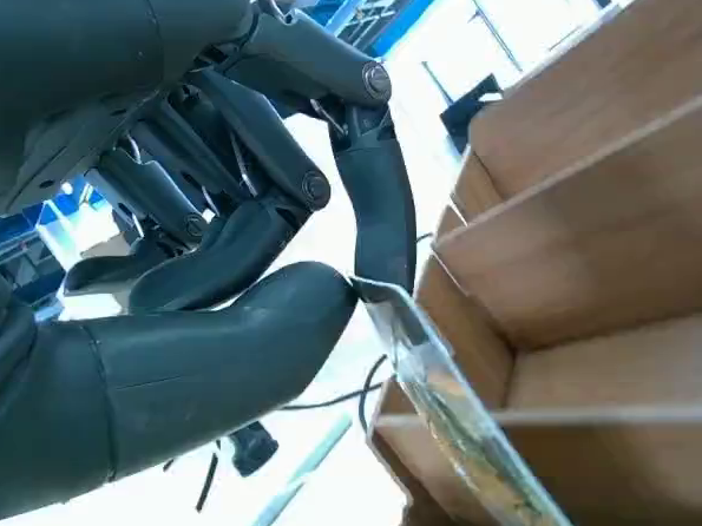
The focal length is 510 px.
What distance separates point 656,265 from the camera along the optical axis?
138mm

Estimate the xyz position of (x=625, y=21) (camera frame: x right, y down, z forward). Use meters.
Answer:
(0.083, -0.073, 0.153)

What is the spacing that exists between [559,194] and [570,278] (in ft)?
0.10

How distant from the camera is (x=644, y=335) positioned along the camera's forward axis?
0.489ft

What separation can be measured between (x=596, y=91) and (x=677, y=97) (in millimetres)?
23

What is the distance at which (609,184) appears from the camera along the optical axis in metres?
0.13

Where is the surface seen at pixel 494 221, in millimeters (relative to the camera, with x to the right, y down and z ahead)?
(43, -13, 154)

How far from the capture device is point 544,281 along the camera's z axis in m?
0.16

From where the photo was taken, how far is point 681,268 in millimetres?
136

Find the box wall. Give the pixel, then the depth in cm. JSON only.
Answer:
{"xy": [599, 245], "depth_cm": 14.3}

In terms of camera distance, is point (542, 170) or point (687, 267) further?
point (542, 170)

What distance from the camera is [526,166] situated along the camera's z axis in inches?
7.56

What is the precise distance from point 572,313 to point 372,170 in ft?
0.28

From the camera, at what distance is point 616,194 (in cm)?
13.2

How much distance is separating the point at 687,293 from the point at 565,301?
1.29 inches

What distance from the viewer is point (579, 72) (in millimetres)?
166

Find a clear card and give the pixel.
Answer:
[457, 429]

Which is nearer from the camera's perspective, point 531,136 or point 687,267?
point 687,267
